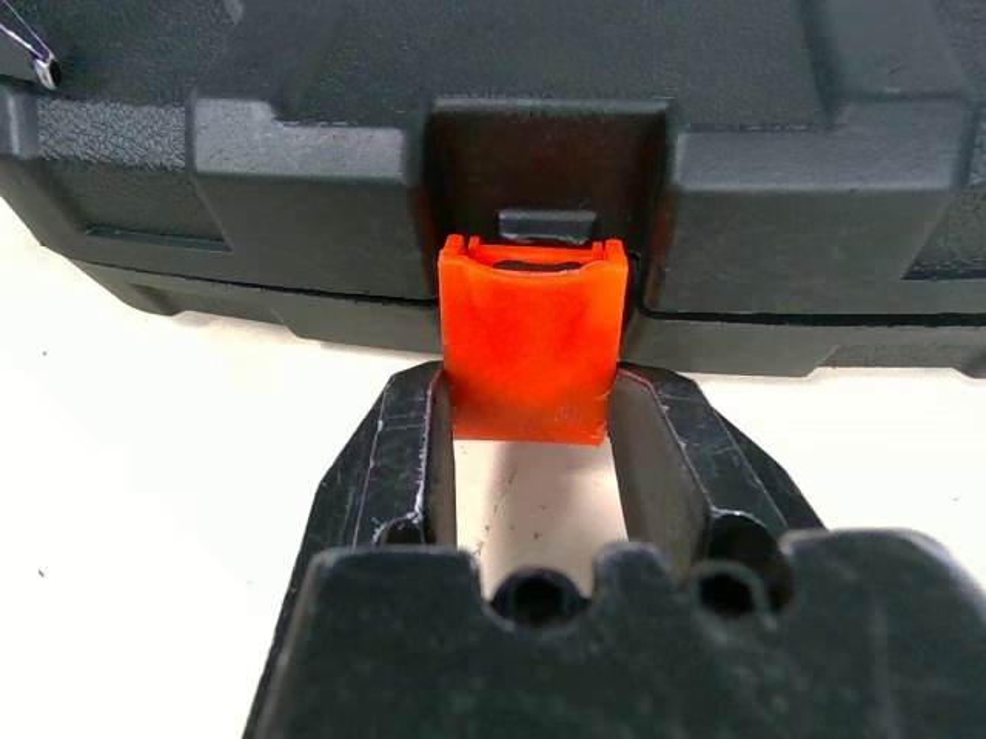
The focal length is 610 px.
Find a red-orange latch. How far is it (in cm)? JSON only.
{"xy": [532, 314], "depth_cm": 9.2}
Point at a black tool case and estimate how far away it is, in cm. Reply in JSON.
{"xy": [265, 160], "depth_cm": 8.2}
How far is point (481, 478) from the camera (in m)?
0.12
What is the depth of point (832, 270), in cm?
8.4
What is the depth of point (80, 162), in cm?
9.3
